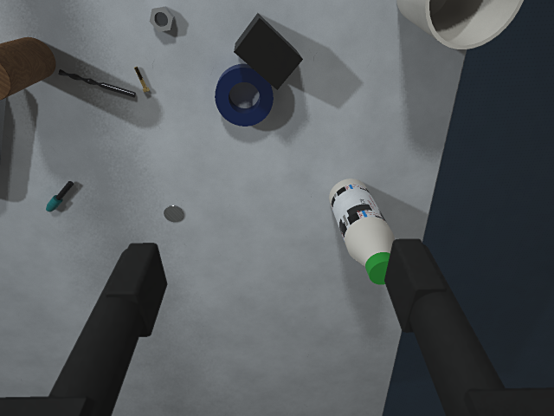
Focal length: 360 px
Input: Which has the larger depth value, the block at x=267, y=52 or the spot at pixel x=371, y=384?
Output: I'd go with the spot at pixel x=371, y=384.
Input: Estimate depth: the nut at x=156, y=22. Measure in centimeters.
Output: The depth is 33.5 centimeters.
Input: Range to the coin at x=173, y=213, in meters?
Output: Depth: 0.455 meters.
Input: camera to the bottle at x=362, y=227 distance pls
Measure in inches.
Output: I'd estimate 14.4 inches.
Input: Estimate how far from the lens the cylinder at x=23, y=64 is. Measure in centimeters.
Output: I'd estimate 30.4 centimeters.
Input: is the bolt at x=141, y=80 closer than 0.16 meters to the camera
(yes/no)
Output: no
